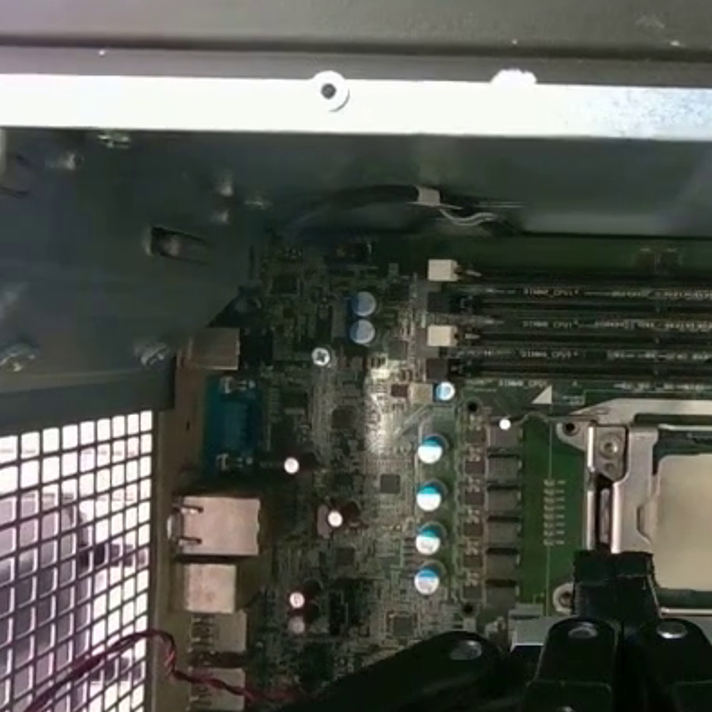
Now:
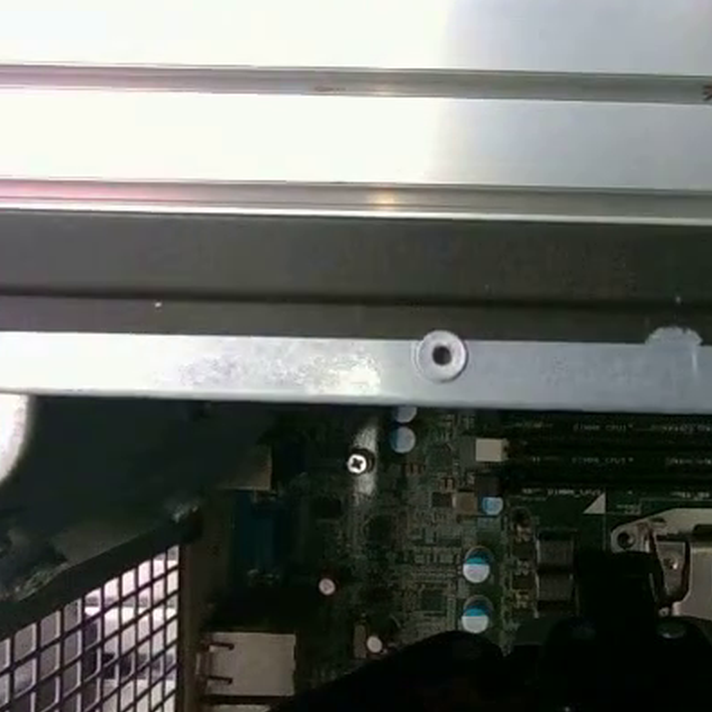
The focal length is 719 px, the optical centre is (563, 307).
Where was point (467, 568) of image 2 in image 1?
[422, 451]
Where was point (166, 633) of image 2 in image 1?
[140, 489]
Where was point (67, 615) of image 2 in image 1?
[46, 439]
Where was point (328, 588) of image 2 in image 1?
[293, 466]
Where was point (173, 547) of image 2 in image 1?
[147, 411]
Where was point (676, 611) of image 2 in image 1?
[616, 491]
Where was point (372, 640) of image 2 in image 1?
[333, 516]
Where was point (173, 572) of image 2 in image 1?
[147, 434]
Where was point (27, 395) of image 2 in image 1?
out of view
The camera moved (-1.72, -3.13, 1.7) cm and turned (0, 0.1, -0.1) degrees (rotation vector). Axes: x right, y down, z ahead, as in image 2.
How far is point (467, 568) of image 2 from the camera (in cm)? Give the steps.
Match in image 1: (422, 451)
Lens distortion: small
Corrected for the turn = (422, 451) rotated by (0, -0.1, 0.1) degrees = (420, 451)
Shift in y = 451 - 568 = -117 px
Pixels from centre = 451 - 307 = 144 px
Depth = (focal length * move down - pixels from centre * move ahead) / shift = (719 * (-3.13) - 144 * 1.7) / (-117) = (-2250.47 - 244.8) / (-117) = -2495.27 / (-117) = 21.3 cm
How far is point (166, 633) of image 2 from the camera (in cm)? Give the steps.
Match in image 1: (140, 489)
Lens distortion: small
Corrected for the turn = (140, 489) rotated by (0, -0.1, 0.1) degrees = (138, 488)
Shift in y = 488 - 633 = -145 px
Pixels from centre = 488 - 307 = 181 px
Depth = (focal length * move down - pixels from centre * move ahead) / shift = (719 * (-3.13) - 181 * 1.7) / (-145) = (-2250.47 - 307.7) / (-145) = -2558.17 / (-145) = 17.6 cm
